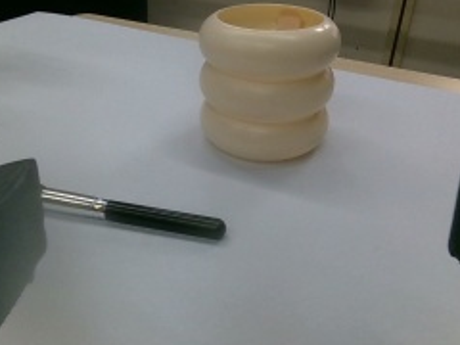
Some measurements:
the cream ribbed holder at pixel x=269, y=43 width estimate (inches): 4
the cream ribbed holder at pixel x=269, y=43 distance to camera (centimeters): 27
